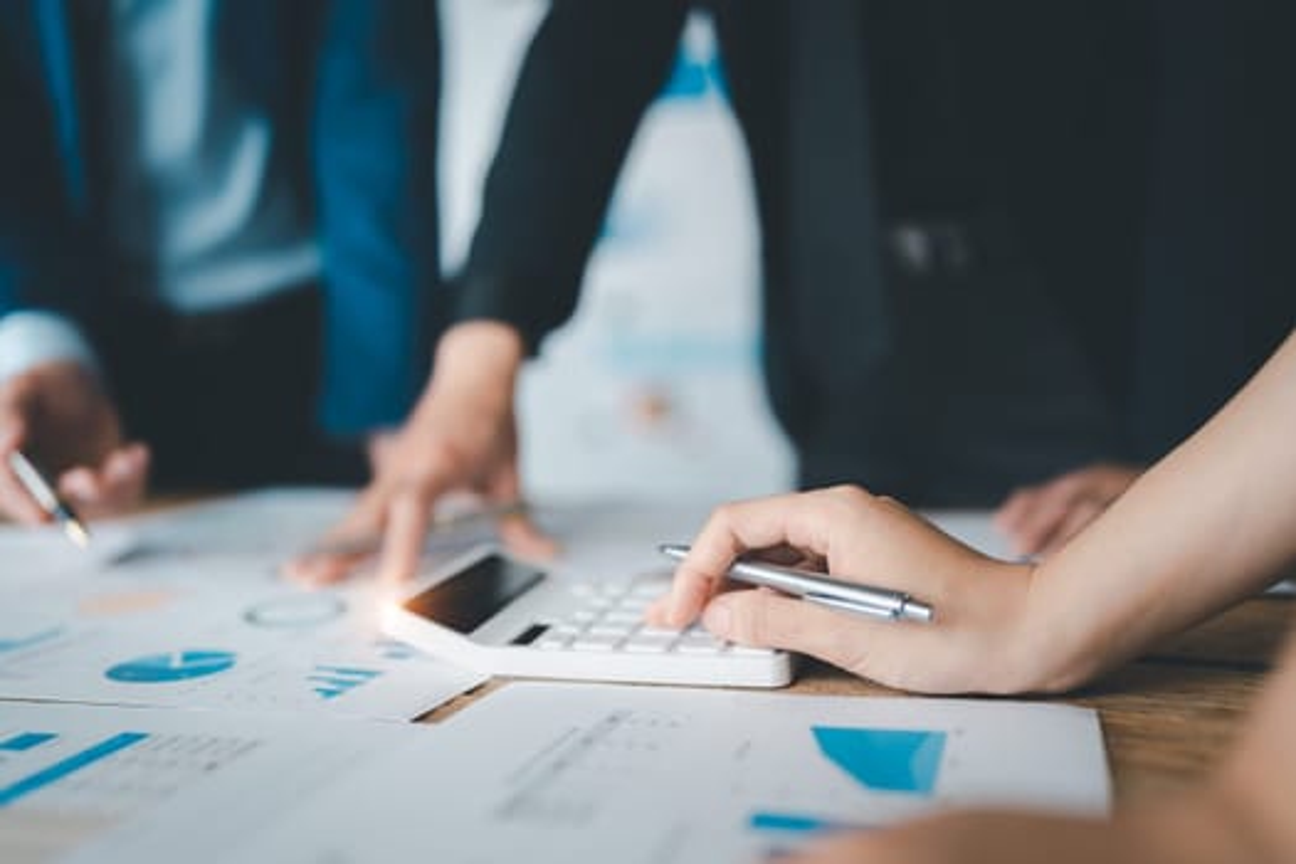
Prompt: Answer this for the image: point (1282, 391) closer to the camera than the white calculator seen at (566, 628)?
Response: Yep

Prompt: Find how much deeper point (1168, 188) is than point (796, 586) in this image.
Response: About 0.39 m

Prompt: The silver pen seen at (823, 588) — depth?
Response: About 0.65 m

